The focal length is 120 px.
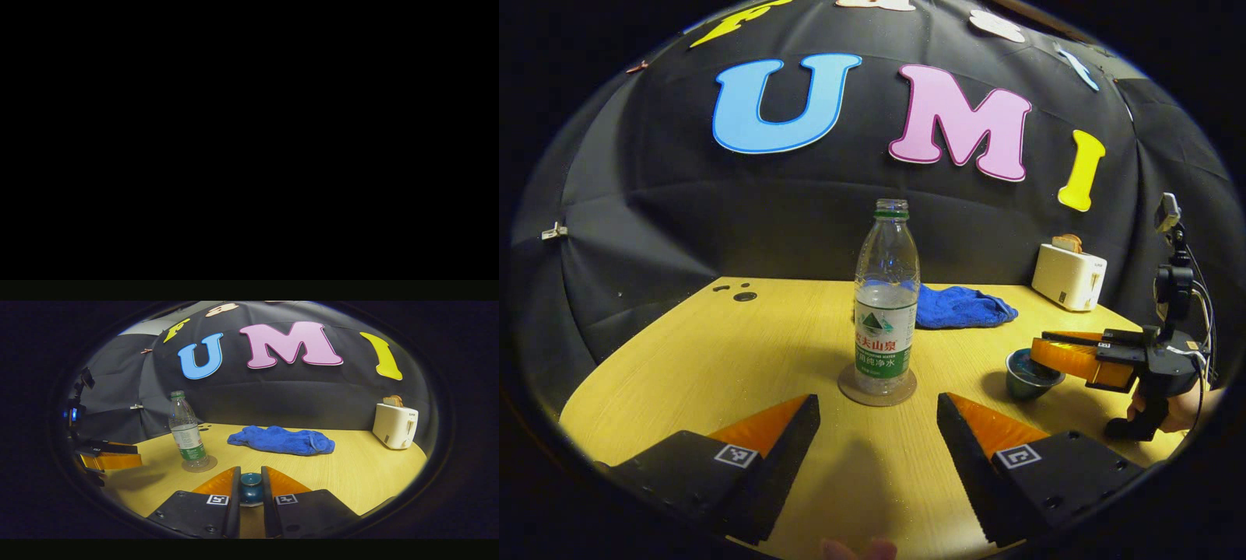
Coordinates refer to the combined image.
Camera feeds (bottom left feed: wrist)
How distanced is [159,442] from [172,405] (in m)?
0.402

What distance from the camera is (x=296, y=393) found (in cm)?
41.6

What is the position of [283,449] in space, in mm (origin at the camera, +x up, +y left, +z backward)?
(-65, -91, -312)

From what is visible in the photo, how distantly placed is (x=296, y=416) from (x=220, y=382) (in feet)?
1.281

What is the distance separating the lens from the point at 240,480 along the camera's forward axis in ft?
0.370

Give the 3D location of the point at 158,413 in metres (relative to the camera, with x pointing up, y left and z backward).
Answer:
(0.121, 0.627, -0.614)

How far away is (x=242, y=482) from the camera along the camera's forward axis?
0.365 feet

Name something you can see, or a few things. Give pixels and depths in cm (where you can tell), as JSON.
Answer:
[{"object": "crumpled blue cloth", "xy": [283, 439], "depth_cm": 36.0}, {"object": "white toaster", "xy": [394, 426]}, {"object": "bottle", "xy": [187, 435], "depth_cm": 21.8}, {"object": "dark blue teacup lid", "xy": [251, 488], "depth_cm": 10.7}]

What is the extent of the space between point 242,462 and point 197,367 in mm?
566

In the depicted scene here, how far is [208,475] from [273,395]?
1.325 feet

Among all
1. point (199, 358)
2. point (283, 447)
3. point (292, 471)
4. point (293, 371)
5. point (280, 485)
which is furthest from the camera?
point (199, 358)

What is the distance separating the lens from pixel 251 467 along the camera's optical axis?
265mm

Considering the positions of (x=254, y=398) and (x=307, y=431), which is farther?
(x=254, y=398)

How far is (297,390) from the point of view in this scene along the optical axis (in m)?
0.409

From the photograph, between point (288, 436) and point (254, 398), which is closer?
point (288, 436)

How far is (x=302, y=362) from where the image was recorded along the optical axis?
0.328 meters

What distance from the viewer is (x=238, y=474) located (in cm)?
12.4

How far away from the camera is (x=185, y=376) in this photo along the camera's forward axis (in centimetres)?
54.5
